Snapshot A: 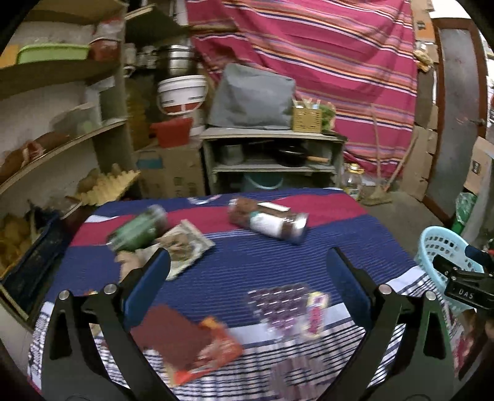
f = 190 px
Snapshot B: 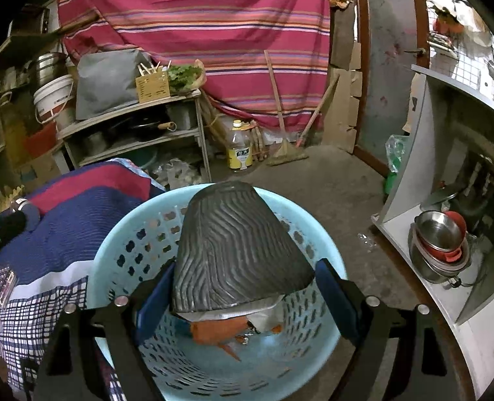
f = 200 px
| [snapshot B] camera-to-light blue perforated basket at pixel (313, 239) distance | 205 millimetres |
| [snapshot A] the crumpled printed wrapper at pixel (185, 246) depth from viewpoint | 292 millimetres |
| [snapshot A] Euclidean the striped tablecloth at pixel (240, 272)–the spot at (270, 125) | 866 millimetres |
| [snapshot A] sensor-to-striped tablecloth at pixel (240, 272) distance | 287 millimetres |
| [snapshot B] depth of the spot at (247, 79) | 1182 millimetres |
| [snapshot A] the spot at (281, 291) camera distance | 240 millimetres |
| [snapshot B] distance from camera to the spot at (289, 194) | 1104 millimetres |
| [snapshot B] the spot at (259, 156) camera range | 1374 millimetres |
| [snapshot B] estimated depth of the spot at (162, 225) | 253 millimetres |
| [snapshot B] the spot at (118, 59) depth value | 625 millimetres |
